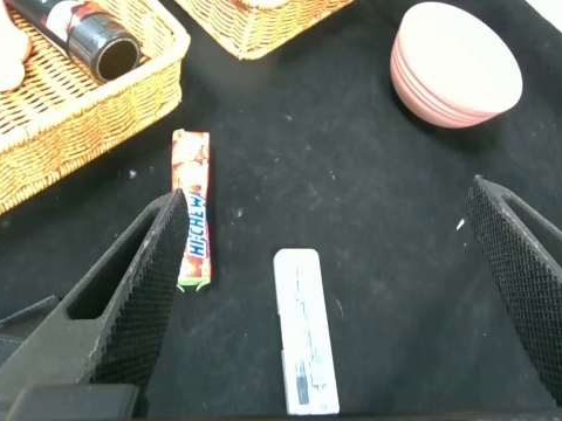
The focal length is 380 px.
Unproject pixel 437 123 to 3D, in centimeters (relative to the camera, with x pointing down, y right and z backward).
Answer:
(-9.4, 16.8, -39.8)

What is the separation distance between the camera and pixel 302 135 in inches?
14.60

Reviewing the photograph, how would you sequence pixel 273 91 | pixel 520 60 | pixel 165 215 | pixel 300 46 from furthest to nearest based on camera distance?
pixel 520 60, pixel 300 46, pixel 273 91, pixel 165 215

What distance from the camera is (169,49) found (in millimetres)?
302

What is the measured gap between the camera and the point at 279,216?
0.33 m

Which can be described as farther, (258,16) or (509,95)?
(509,95)

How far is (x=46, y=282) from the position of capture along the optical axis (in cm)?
25.8

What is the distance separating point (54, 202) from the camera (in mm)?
281

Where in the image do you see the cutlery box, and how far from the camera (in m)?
(305, 331), 0.278 m

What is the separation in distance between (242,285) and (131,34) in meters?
0.21

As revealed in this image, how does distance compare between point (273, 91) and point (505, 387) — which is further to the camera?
point (273, 91)

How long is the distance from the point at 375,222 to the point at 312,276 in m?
0.09

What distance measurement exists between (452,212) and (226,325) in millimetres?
256

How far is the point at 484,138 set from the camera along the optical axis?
44.5 centimetres

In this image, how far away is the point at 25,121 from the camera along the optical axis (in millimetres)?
293

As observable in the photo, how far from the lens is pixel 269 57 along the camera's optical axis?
1.319ft

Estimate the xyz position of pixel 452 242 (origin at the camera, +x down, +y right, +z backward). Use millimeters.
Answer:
(32, 170, -367)

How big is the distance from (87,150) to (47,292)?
0.349 ft
